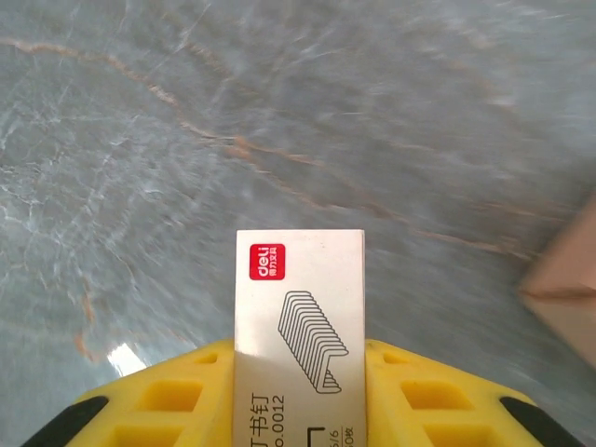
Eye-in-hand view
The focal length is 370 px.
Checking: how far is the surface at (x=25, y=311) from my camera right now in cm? 14.3
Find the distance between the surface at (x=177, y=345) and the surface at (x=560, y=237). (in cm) 16.9
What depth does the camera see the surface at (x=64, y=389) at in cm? 13.8
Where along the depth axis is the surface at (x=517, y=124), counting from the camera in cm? 16.8
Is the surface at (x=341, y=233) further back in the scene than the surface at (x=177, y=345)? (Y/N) N
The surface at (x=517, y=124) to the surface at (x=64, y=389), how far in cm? 22.2
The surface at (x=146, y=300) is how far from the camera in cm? 14.6
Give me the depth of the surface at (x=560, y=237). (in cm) 15.8
